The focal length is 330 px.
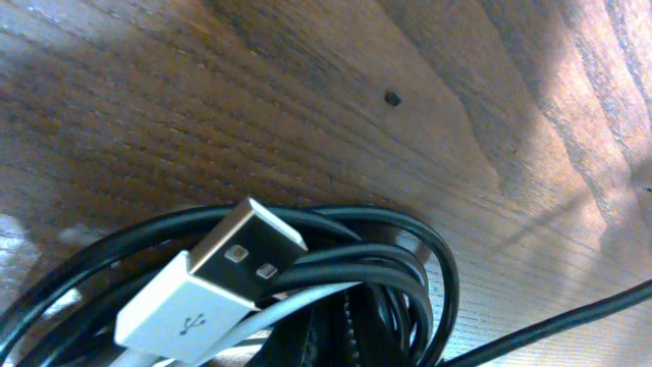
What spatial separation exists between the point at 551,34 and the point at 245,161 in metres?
0.076

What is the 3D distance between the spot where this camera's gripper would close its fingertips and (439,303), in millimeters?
48

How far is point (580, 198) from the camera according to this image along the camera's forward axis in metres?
0.119

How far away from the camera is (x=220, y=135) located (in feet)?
0.205

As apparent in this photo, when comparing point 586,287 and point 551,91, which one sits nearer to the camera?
point 551,91

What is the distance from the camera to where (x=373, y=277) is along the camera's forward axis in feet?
0.252

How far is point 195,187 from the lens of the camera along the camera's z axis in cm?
6.6

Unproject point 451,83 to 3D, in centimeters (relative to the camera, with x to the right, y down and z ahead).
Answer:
(2.8, -2.3, 7.4)

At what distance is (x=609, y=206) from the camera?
5.09 inches

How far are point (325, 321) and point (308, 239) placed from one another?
2.0cm

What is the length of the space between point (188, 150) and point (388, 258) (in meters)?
0.052

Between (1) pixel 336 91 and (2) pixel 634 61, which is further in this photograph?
(2) pixel 634 61

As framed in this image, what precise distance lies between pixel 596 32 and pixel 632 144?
0.054 metres

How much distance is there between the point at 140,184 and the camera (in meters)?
0.062

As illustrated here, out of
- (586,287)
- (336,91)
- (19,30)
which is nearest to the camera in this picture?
(19,30)

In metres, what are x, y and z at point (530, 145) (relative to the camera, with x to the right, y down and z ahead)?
(0.058, -0.011, 0.094)

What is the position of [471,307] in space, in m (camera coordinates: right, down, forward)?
(0.058, 0.050, 0.134)

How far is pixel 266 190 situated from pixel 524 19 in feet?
0.222

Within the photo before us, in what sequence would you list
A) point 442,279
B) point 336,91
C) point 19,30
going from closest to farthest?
point 19,30 < point 336,91 < point 442,279

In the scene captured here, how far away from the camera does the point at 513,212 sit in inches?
4.28

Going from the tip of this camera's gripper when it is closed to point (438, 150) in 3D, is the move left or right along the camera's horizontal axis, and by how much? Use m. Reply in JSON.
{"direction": "right", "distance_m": 0.029}

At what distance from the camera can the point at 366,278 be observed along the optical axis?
2.98 inches

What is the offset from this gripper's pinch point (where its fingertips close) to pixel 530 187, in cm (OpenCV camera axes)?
(6.5, -3.3, 0.9)

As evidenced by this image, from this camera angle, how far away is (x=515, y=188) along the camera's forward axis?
0.102 meters

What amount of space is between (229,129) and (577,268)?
0.546 feet

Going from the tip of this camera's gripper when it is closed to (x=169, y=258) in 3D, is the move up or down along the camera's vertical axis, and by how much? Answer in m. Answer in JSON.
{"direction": "up", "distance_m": 0.018}

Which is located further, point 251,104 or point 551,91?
point 551,91
